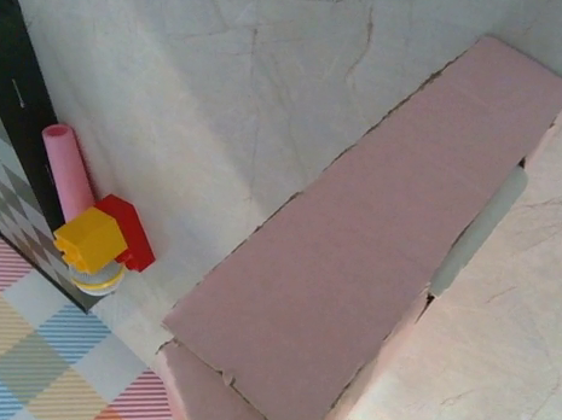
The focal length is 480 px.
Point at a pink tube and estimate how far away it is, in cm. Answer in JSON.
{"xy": [76, 197], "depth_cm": 39.5}
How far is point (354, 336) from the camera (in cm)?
8.4
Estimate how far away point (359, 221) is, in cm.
9.8
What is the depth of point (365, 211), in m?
0.100
